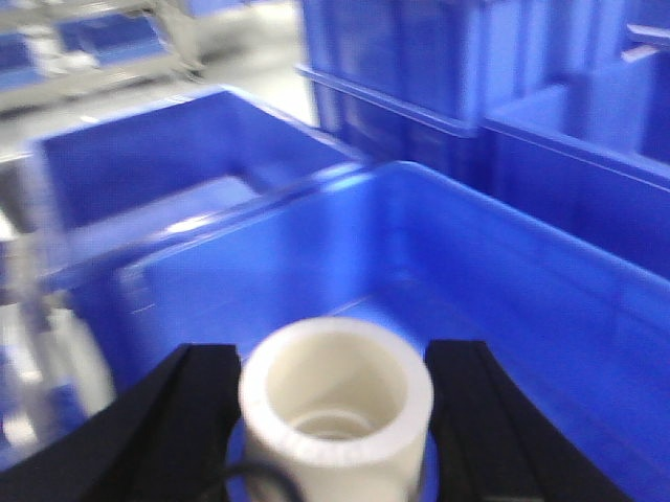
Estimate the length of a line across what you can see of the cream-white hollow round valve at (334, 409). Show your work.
Real size: about 3.6 cm
Edge pixels: (241, 409), (431, 409)
Apparent size = 431 - 241 = 190 px
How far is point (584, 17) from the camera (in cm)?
66.2
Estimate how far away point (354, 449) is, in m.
0.089
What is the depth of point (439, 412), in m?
0.093
